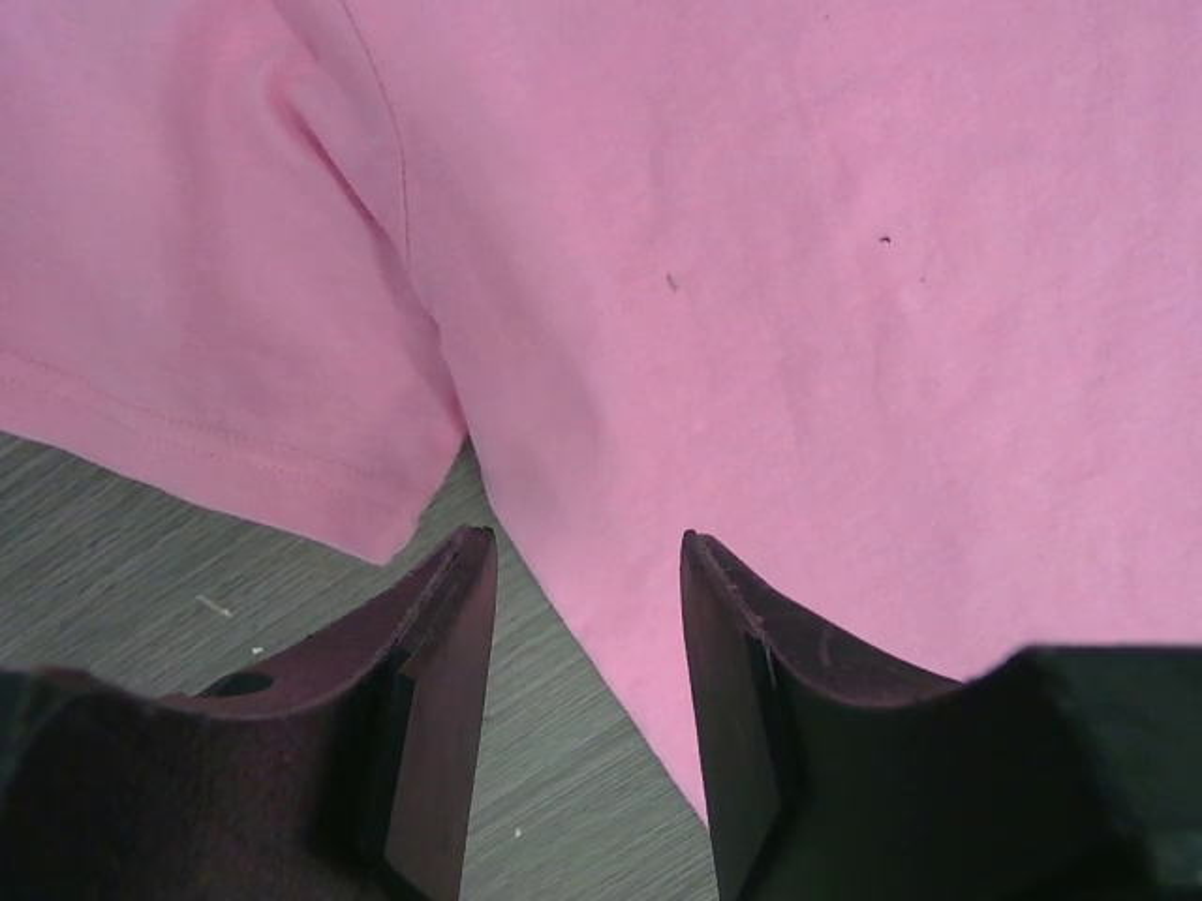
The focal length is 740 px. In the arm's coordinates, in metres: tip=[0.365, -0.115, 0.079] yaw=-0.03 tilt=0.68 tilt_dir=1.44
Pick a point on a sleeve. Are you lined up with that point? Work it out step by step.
Sleeve: at (218, 336)
Where the gripper would land if lowered vertically: (570, 477)
Error right in the picture ~ -0.092 m
Error up in the picture ~ 0.039 m
Picture right, in the arm's axes = (cos(yaw), sin(yaw)) = (cos(-0.03), sin(-0.03)) = (1.000, -0.030)
Picture up, in the arm's axes = (-sin(yaw), cos(yaw)) = (0.030, 1.000)
Move = error right * picture right + error up * picture up = -0.092 * (1.000, -0.030) + 0.039 * (0.030, 1.000) = (-0.091, 0.042) m
New position = tip + move = (0.365, -0.115) + (-0.091, 0.042) = (0.274, -0.073) m
Distance to move = sqrt((-0.091)**2 + 0.042**2) = 0.100 m
Lined up (within 0.02 m)? 0.100 >= 0.02, so no
